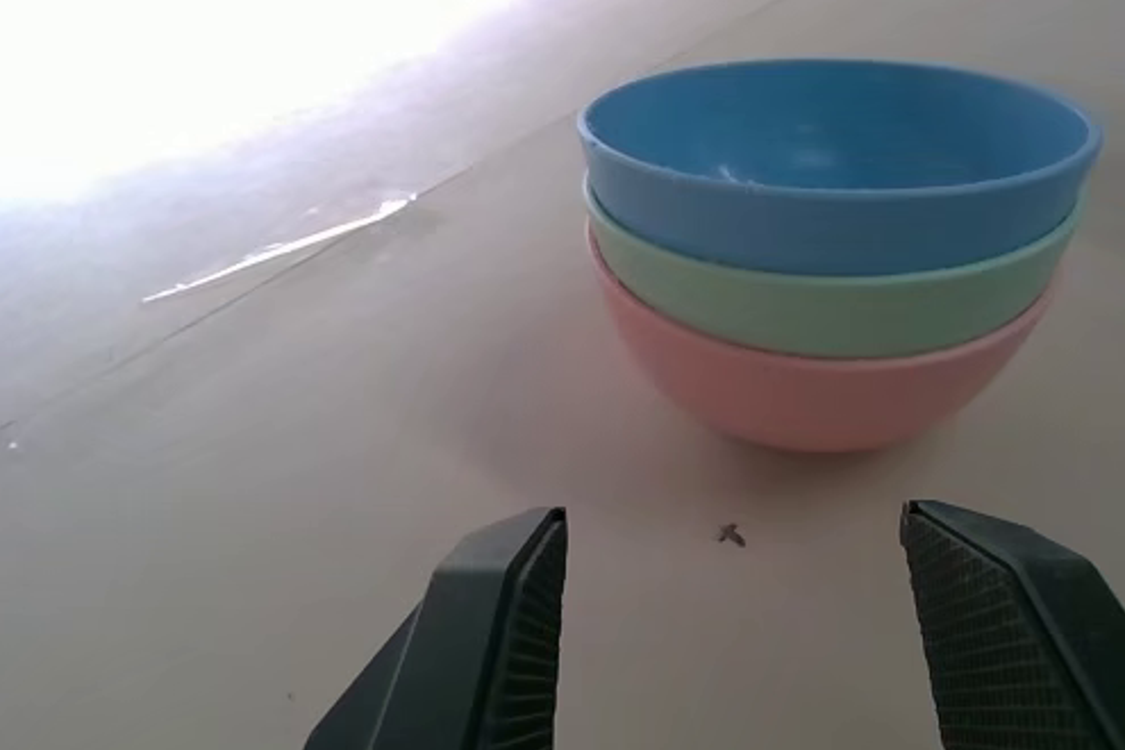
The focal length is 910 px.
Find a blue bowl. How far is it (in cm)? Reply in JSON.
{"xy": [803, 167], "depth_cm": 28.3}
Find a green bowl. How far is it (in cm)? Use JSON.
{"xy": [930, 310], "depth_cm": 19.5}
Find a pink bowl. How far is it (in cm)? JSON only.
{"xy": [782, 401], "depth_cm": 21.2}
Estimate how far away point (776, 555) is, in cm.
21.8
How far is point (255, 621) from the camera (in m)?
0.21
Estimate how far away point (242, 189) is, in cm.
38.0
